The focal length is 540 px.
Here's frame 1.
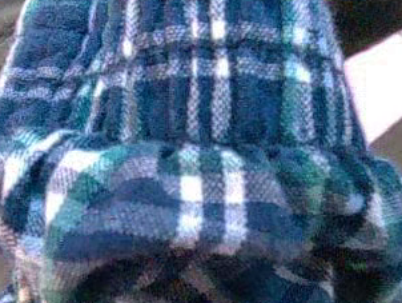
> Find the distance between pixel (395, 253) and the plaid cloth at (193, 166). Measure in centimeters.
2.6 centimetres.
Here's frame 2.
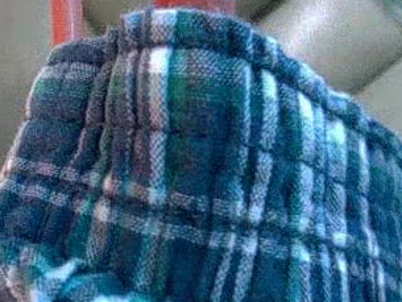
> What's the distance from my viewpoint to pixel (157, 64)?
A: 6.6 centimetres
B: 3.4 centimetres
A
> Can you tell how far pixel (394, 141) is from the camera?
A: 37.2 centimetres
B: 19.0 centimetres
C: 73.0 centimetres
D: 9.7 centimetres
D
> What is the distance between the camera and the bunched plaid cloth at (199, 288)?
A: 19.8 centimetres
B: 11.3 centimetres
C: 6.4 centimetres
C
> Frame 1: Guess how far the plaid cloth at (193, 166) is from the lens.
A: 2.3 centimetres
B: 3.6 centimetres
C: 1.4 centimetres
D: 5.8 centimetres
D
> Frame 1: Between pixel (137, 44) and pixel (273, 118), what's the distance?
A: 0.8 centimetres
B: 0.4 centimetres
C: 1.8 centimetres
C
